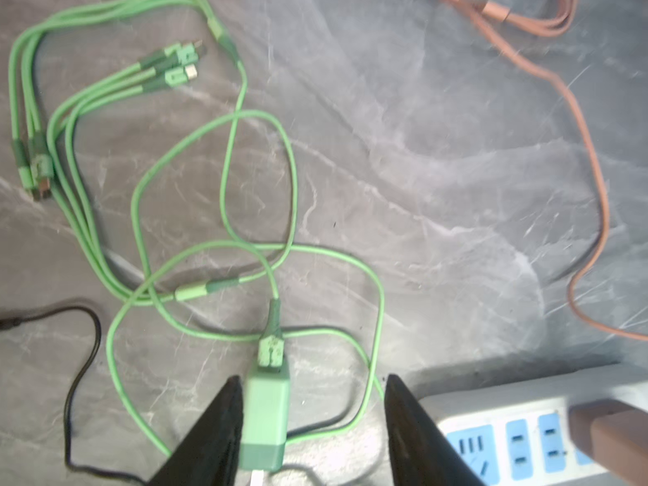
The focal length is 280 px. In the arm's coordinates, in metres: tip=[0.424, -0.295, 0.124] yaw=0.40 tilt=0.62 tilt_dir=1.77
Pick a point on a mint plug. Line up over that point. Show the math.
Mint plug: pixel (265, 420)
Where the gripper would land: (296, 330)
Gap right in the picture ≈ -0.019 m
Gap up in the picture ≈ -0.038 m
Picture right, in the arm's axes = (cos(yaw), sin(yaw)) = (cos(0.40), sin(0.40)) = (0.921, 0.389)
Picture up, in the arm's axes = (-sin(yaw), cos(yaw)) = (-0.389, 0.921)
Move = gap right × picture right + gap up × picture up = -0.019 × (0.921, 0.389) + (-0.038) × (-0.389, 0.921) = (-0.003, -0.042) m
New position = tip + move = (0.424, -0.295) + (-0.003, -0.042) = (0.421, -0.337) m
Distance to move = √((-0.003)² + (-0.042)²) = 0.042 m
Lined up before moving (within 0.02 m)? 0.042 ≥ 0.02, so no
